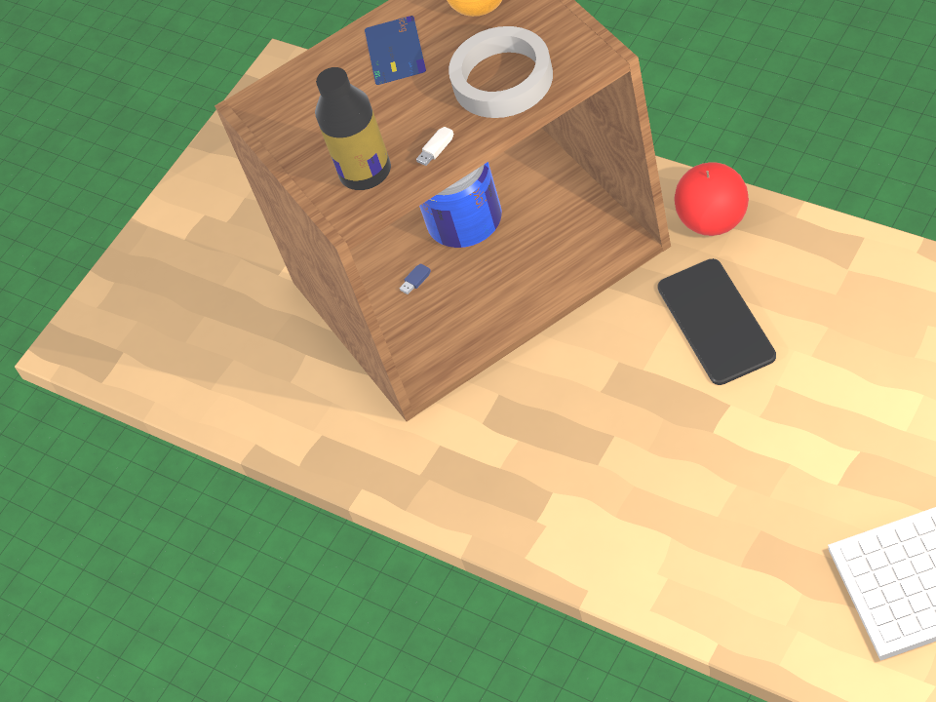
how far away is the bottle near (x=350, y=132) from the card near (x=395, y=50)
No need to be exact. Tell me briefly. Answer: Around 0.2 m, point to point.
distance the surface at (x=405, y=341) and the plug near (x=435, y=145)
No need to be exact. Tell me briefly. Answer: Close to 0.3 m.
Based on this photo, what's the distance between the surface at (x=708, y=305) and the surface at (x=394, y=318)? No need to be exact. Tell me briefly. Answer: Around 0.4 m, point to point.
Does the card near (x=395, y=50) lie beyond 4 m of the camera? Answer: no
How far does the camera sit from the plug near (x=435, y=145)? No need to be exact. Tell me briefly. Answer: Depth: 1.9 m.
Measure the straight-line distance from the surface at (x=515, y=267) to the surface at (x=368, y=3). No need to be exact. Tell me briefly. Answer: Around 1.7 m.
